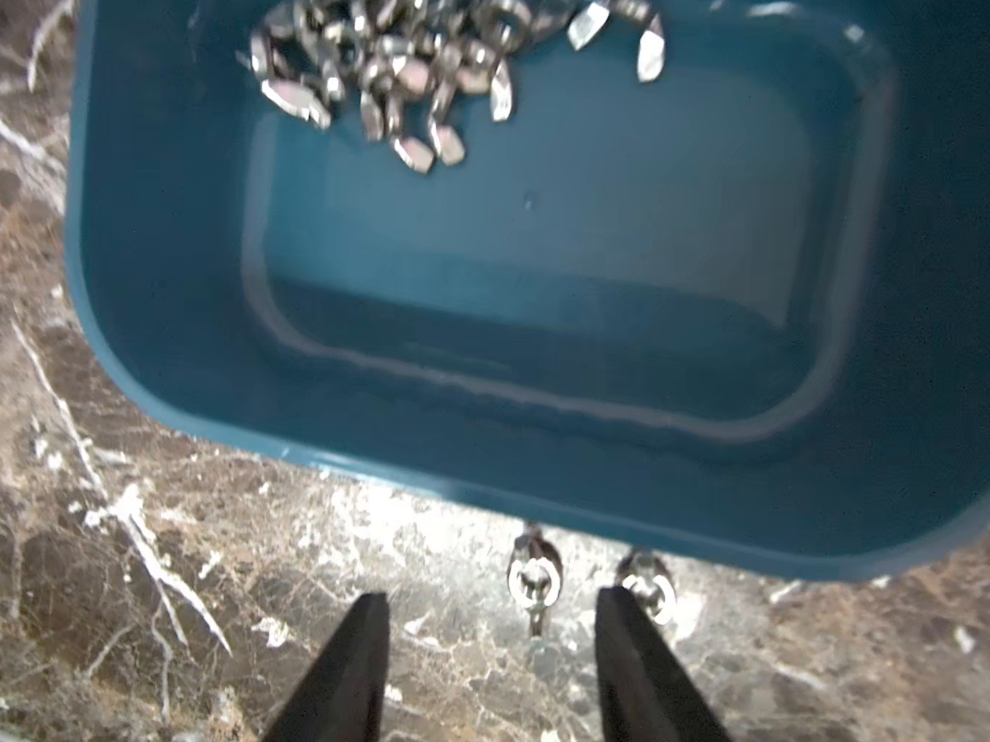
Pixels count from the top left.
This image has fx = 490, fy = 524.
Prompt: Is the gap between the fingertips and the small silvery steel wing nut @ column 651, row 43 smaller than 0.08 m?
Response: No

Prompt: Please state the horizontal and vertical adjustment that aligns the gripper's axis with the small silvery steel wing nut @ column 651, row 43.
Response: 0.055 m right and 0.098 m up

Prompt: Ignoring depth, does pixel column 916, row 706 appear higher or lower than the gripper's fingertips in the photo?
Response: Lower

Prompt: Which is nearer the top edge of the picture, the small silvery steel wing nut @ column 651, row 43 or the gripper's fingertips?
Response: The small silvery steel wing nut @ column 651, row 43

